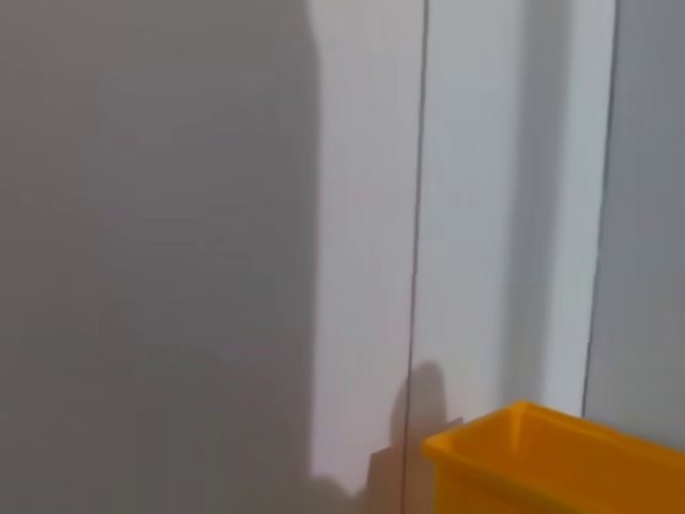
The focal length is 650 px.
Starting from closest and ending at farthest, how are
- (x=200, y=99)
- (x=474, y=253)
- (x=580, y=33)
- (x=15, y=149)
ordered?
(x=15, y=149), (x=200, y=99), (x=474, y=253), (x=580, y=33)

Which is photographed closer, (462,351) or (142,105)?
(142,105)

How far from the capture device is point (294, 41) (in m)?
0.349

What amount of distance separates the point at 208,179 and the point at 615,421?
0.623 m

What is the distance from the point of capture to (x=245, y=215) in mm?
346

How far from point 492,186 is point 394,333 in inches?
6.13

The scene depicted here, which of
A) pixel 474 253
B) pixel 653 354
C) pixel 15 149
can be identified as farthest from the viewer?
pixel 653 354

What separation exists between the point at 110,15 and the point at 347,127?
0.156 meters

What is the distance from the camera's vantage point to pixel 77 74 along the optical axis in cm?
26.9

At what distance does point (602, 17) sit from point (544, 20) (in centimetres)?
12.7

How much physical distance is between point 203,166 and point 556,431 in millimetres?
354

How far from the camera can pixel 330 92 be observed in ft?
1.230

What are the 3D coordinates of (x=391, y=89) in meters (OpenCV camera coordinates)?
(0.036, -0.109, 0.416)

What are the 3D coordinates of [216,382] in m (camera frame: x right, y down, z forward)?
(-0.064, 0.066, 0.351)

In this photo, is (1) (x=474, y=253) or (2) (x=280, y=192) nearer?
(2) (x=280, y=192)

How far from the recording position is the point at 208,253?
13.08 inches

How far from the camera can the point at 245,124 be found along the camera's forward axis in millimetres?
335

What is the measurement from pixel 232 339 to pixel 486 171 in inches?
10.60

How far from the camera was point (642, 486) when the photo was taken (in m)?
0.470

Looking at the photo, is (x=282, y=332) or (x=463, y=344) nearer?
(x=282, y=332)

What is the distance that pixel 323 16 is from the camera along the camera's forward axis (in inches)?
14.13

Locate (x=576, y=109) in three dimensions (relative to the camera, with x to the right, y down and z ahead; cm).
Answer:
(23.1, -14.4, 63.0)

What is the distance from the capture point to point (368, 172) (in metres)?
0.415
